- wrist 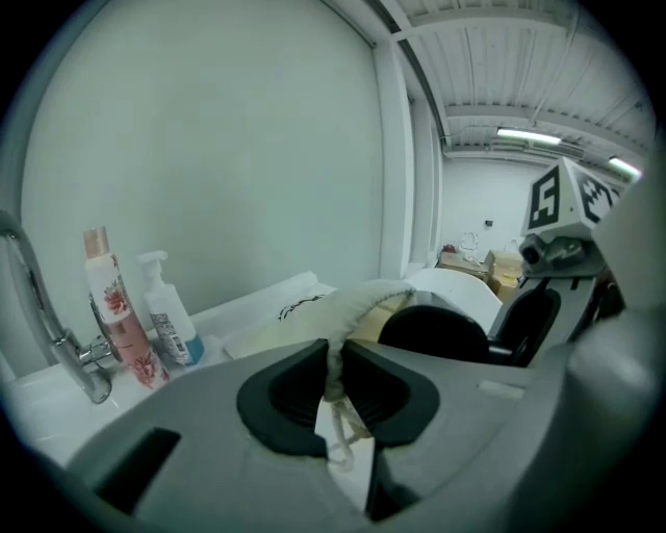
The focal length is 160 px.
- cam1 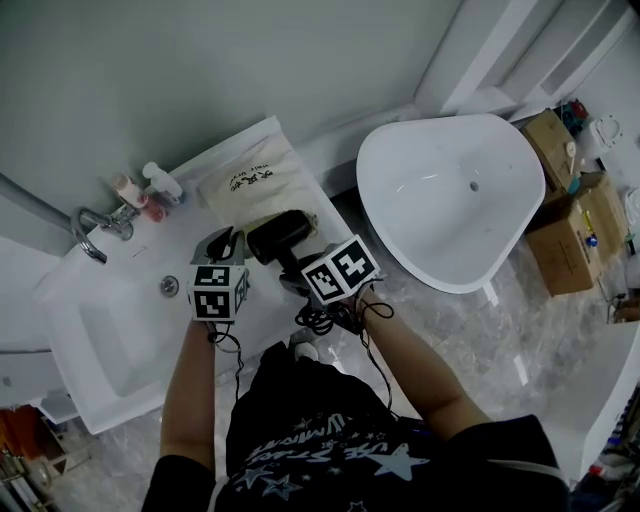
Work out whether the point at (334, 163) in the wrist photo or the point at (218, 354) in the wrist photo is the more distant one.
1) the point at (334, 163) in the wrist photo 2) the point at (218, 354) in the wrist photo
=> 1
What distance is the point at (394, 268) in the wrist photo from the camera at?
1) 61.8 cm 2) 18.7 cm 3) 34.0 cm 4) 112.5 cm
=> 4
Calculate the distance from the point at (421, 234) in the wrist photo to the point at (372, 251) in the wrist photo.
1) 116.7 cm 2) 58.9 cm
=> 1
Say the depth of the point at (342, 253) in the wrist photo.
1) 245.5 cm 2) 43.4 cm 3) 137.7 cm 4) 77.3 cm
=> 4
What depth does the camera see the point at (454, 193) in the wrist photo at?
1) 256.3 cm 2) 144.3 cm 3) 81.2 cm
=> 1
